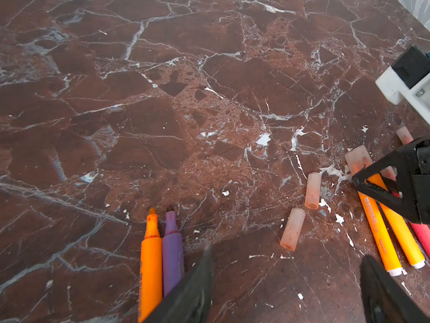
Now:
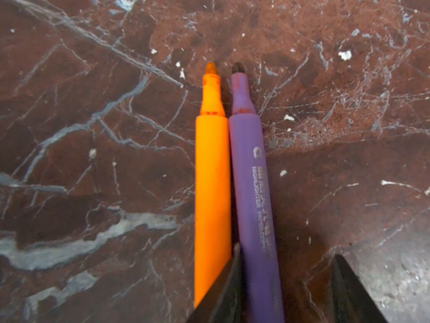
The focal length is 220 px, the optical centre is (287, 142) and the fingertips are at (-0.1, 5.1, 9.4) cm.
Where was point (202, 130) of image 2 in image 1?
[145, 248]
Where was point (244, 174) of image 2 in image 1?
[172, 270]
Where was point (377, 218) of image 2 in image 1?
[248, 278]
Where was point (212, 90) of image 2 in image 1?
[153, 223]
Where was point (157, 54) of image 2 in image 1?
[109, 207]
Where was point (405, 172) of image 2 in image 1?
[260, 248]
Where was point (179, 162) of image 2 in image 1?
[123, 274]
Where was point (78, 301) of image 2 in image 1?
out of view
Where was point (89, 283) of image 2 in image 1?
out of view
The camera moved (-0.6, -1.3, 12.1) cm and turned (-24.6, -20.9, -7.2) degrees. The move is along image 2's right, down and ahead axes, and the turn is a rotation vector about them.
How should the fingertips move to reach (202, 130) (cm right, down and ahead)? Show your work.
Match in image 1: (145, 248)
Lens distortion: small
Corrected for the turn = (145, 248) rotated by (24.6, 20.9, 7.2) degrees = (244, 129)
Shift in x = 244 - 202 = 42 px
Pixels from centre = 244 - 287 = -43 px
Depth = (focal length * move right - pixels from centre * move ahead) / shift = (220 * (-0.6) - (-43) * 12.1) / 42 = (-132 - (-520.3)) / 42 = 388.3 / 42 = 9.2 cm
Right of the camera = (x - centre x) * depth / focal length = (202 - 287) * 9.2 / 220 = -3.6 cm
Down from the camera = (y - centre y) * depth / focal length = (130 - 142) * 9.2 / 220 = -0.5 cm
Offset = (right, down, depth) - fingertips = (-3.6, -0.5, 9.2) - (-0.1, 5.1, 9.4) = (-3.5, -5.6, -0.2) cm
If I closed now, would that point be between the fingertips? no
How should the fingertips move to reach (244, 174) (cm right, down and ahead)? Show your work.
Match in image 1: (172, 270)
Lens distortion: small, but non-square pixels can throw off triangulation
Estimated depth ~ 9.5 cm
Right of the camera = (x - centre x) * depth / focal length = (244 - 287) * 9.5 / 220 = -1.9 cm
Down from the camera = (y - centre y) * depth / focal length = (174 - 142) * 9.5 / 220 = 1.4 cm
Offset = (right, down, depth) - fingertips = (-1.9, 1.4, 9.5) - (-0.1, 5.1, 9.4) = (-1.8, -3.7, 0.1) cm
If I closed now, would that point be between the fingertips? no
